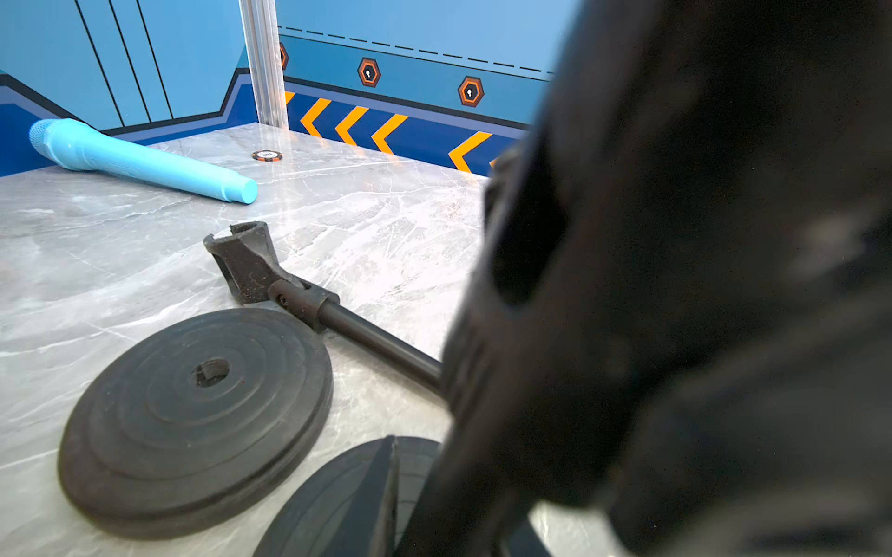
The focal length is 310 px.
Operator: What's the approach distance from the fingertips to the base disc at pixel (196, 422)?
Robot: 3.2 centimeters
Operator: What lateral offset separates the base disc at pixel (196, 422) from the gripper's fingertips?
Robot: 10.5 centimeters to the left
